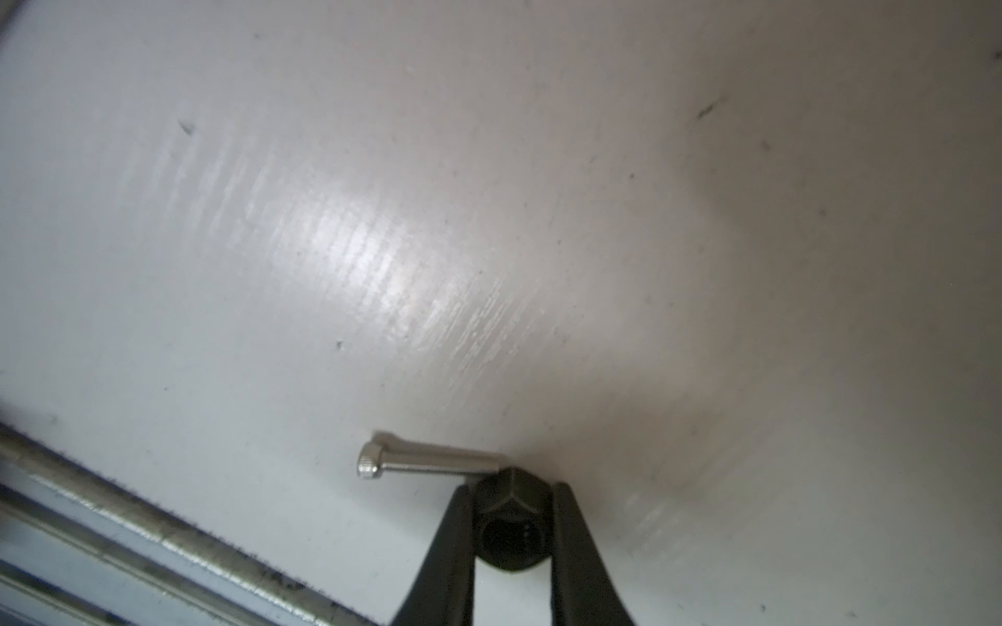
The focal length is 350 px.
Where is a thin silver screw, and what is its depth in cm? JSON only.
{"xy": [428, 466], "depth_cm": 9.3}
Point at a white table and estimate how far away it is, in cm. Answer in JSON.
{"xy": [379, 244], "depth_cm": 8.0}
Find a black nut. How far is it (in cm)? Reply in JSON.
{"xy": [509, 524], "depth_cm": 9.3}
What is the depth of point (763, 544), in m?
0.098
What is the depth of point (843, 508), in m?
0.094
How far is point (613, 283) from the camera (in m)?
0.080
